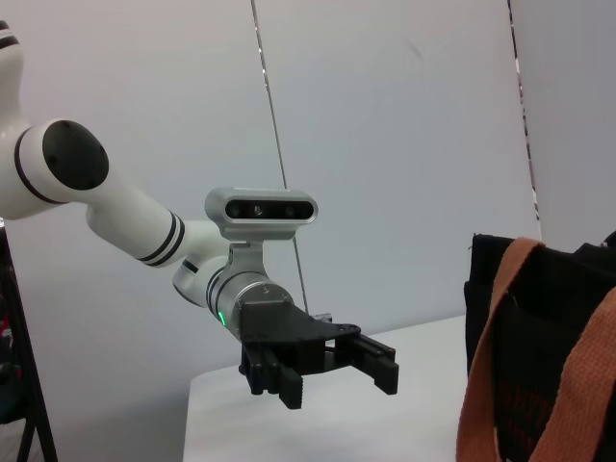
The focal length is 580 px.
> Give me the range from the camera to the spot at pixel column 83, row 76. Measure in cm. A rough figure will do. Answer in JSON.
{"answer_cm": 80}
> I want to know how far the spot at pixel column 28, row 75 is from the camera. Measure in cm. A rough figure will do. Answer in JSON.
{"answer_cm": 79}
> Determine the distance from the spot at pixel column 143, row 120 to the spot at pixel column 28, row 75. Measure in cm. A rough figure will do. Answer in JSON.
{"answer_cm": 16}
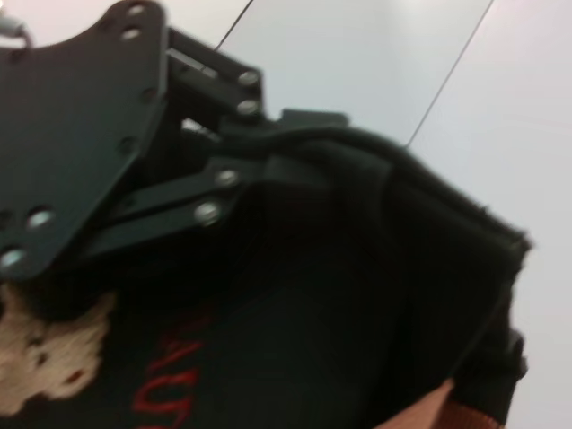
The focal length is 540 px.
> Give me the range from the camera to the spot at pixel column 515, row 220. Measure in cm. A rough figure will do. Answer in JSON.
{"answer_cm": 50}
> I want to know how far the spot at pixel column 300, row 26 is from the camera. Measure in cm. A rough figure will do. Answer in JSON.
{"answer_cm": 76}
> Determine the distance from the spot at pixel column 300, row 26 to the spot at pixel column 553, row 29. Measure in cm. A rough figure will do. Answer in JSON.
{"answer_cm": 33}
